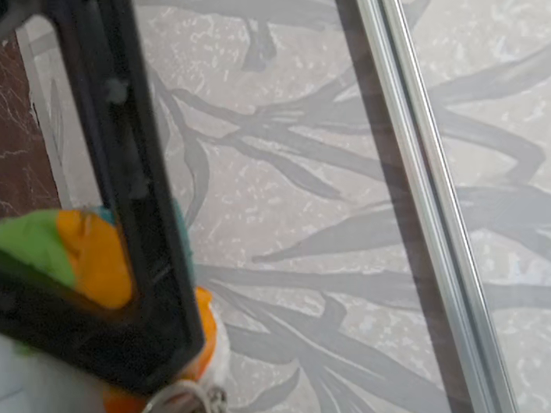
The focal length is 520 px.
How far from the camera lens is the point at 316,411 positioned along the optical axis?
569mm

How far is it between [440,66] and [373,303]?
208 millimetres

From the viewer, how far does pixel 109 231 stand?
8.6 centimetres

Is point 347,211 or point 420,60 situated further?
point 347,211

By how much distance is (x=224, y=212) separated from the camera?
565 mm

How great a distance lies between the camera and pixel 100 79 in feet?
0.24

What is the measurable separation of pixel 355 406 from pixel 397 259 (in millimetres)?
145

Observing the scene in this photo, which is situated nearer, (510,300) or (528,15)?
(528,15)

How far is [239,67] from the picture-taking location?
535 millimetres

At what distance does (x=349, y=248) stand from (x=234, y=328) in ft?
0.50

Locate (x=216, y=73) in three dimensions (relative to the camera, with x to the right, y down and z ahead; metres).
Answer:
(-0.064, -0.130, 0.543)

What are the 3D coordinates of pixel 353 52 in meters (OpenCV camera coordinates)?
(0.066, -0.132, 0.500)

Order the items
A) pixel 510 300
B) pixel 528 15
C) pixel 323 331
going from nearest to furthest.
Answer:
pixel 528 15, pixel 510 300, pixel 323 331

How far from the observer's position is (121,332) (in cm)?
8.7

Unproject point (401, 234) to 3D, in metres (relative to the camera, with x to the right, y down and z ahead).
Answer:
(0.106, 0.022, 0.515)

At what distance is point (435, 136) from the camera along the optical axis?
0.46 metres

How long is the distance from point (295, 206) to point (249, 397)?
0.20 metres

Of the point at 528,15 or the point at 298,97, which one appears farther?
the point at 298,97

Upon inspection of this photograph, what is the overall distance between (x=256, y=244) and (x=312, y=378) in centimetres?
13.6

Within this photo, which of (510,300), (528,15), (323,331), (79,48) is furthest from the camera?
(323,331)

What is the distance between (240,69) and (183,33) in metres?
0.08

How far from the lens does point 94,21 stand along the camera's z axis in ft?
0.23

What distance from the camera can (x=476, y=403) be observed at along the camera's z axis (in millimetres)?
475
